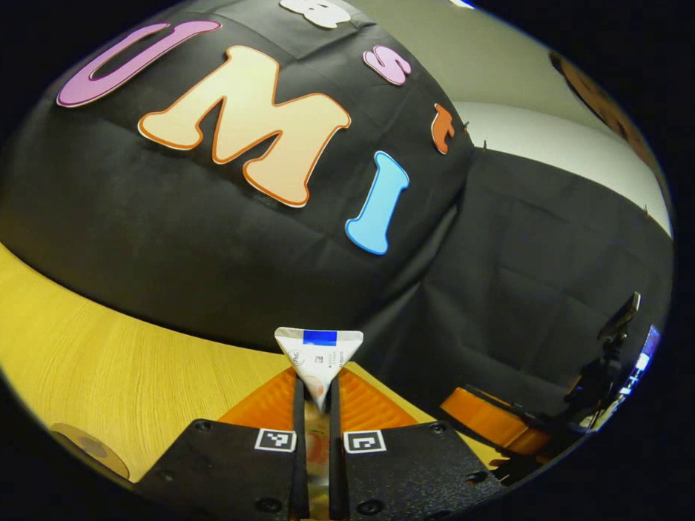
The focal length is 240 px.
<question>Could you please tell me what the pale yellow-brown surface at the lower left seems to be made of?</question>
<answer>It seems to be made of wood or a wood-look material.</answer>
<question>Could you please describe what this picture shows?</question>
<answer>A wide-angle view shows a gripper holding a white, triangular item with a blue patch, in front of a black backdrop decorated with large colourful letters.</answer>
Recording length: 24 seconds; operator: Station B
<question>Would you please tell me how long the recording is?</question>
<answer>24 seconds</answer>
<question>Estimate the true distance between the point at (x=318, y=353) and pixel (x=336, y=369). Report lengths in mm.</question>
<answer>The distance is about 14mm.</answer>
